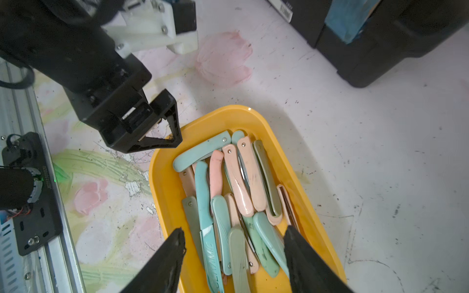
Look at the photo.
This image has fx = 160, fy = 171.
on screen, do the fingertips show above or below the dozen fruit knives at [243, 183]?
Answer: Below.
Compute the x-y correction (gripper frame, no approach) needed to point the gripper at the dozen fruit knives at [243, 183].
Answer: Right by 14 mm, down by 59 mm.
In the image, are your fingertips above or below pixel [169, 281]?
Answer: Above.
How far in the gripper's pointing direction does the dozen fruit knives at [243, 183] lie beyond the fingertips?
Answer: 119 mm.
